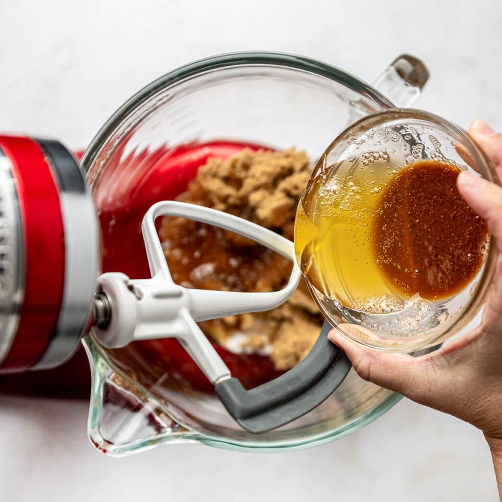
The glass mixing bowl at (151,179) lies at a distance from the spot at pixel (456,136) of about 19 cm.
The brown sugar clump at (243,257) is at a depth of 53 cm.
Between the spot at pixel (456,136) and the spot at pixel (262,14), the one more in the foreground is the spot at pixel (456,136).
The scene depth at the glass mixing bowl at (151,179) is 53 cm.
From where the picture was taken, the spot at pixel (466,56) is about 60 cm away.
The spot at pixel (338,429) has a depth from the camera of 48 cm.
